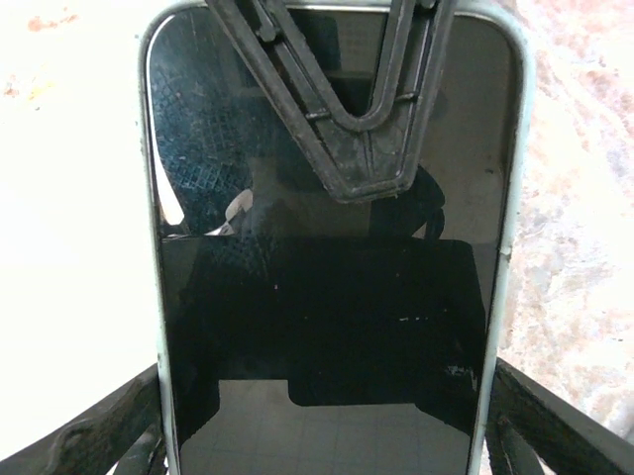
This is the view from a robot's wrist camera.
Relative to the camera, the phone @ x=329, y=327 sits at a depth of 9.4 centimetres.
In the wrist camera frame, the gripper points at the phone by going up.
